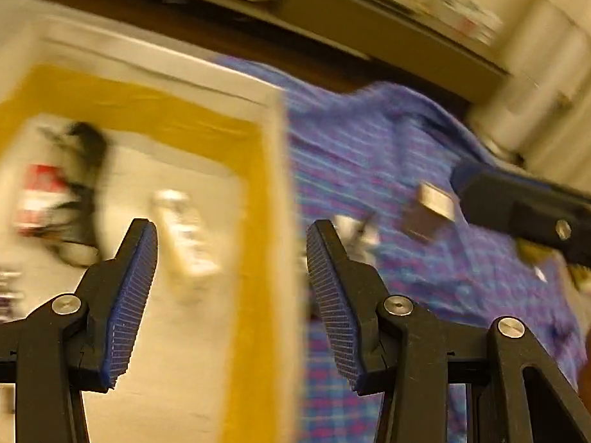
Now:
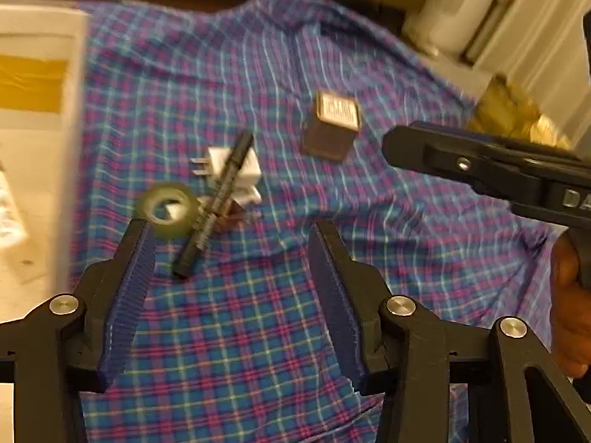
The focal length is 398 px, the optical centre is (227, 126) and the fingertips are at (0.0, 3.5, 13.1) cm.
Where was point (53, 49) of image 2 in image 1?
[242, 110]
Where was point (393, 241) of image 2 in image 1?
[465, 312]
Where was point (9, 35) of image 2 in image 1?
[202, 88]
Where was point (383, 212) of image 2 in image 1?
[458, 289]
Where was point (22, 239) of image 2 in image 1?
[215, 271]
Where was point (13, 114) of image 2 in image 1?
[179, 153]
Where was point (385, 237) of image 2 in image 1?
[460, 309]
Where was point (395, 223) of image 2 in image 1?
[467, 298]
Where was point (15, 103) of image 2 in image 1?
[184, 145]
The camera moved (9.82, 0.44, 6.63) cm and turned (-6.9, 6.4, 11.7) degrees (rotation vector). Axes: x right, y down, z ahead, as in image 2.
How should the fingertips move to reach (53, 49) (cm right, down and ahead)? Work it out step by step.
Match in image 1: (242, 110)
Lens distortion: too large to triangulate
Depth ~ 28.1 cm
Right of the camera ~ -13.4 cm
Down from the camera ~ -6.0 cm
From the fingertips = (right, down, depth) - fingertips = (-13.4, -6.0, 28.1) - (0.0, 3.5, 13.1) = (-13.4, -9.5, 15.0) cm
Is that point where the fingertips would close? no
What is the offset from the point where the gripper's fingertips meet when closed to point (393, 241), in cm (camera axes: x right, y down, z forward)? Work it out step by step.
Match in image 1: (465, 312)
Lens distortion: too large to triangulate
Depth ~ 31.5 cm
Right of the camera ~ 14.4 cm
Down from the camera ~ 10.0 cm
From the fingertips = (right, down, depth) - fingertips = (14.4, 10.0, 31.5) - (0.0, 3.5, 13.1) = (14.4, 6.5, 18.4) cm
Is that point where the fingertips would close? no
